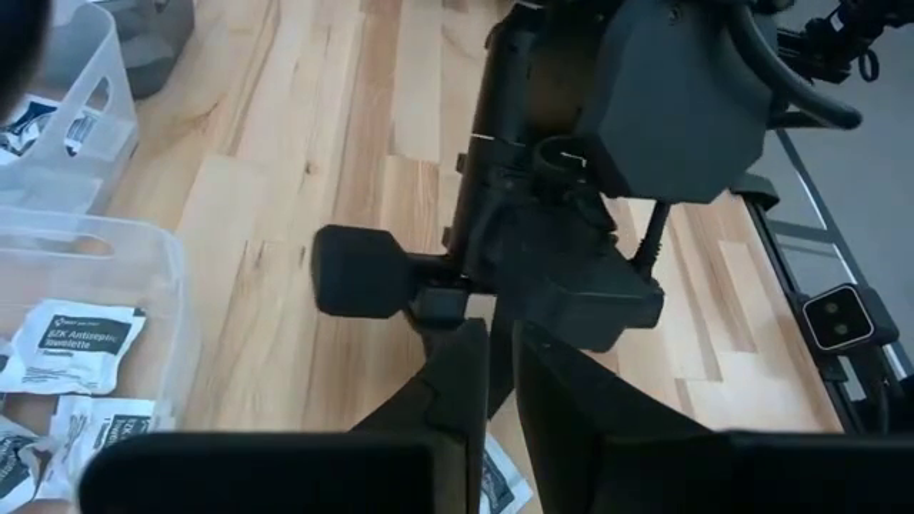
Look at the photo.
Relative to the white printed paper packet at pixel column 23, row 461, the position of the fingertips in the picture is higher.
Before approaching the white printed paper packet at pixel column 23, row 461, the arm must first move 8 in to the left and 4 in down.
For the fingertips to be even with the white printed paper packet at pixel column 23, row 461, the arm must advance 3 in.
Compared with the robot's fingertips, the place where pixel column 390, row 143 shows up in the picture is higher.
